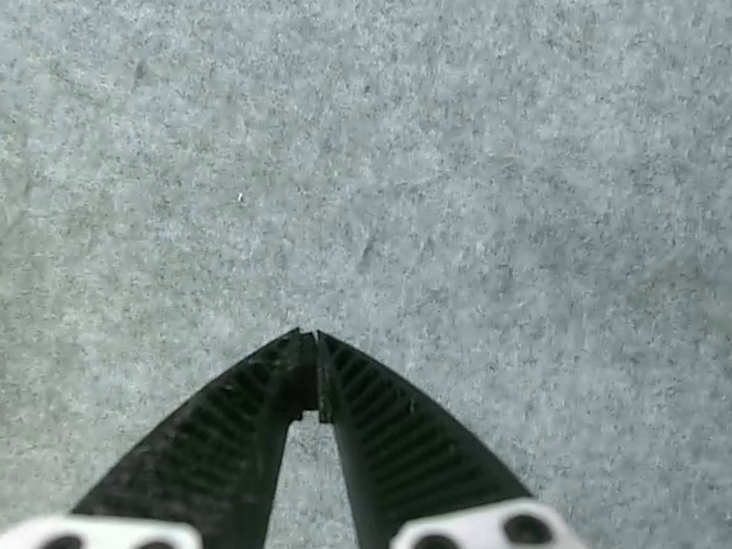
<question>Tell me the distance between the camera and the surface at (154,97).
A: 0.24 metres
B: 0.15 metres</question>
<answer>A</answer>
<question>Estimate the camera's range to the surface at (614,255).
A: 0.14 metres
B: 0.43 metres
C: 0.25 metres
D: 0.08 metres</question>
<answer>C</answer>
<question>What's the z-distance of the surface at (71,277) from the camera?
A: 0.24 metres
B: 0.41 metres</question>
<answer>A</answer>
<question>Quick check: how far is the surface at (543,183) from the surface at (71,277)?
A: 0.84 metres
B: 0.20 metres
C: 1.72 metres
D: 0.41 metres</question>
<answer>B</answer>
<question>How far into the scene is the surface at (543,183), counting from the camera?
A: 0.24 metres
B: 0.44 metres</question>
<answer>A</answer>
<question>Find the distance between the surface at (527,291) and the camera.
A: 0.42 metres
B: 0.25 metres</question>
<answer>B</answer>
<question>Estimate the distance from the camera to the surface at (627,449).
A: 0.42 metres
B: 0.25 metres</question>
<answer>B</answer>
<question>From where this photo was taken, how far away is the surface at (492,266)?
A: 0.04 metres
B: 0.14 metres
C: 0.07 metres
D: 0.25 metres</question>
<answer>D</answer>
